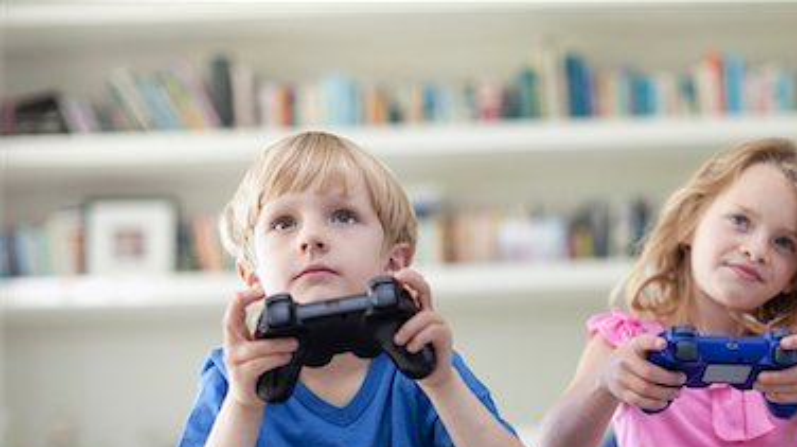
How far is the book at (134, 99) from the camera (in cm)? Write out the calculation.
Edge pixels: (115, 68), (146, 130)
Physical span ≈ 18.6 cm
Span in pixels = √((146 − 115)² + (130 − 68)²) = 69 px
Focal length ≈ 1430 px
Distance from the camera = focal length × physical span / span in pixels = 1430 × 18.6 / 69 = 385.5 cm
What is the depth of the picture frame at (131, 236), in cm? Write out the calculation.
Edge pixels: (84, 236), (177, 236)
Physical span ≈ 25.1 cm
Span in pixels = 177 − 84 = 93 px
Distance from the camera = focal length × physical span / span in pixels = 1430 × 25.1 / 93 = 385.9 cm
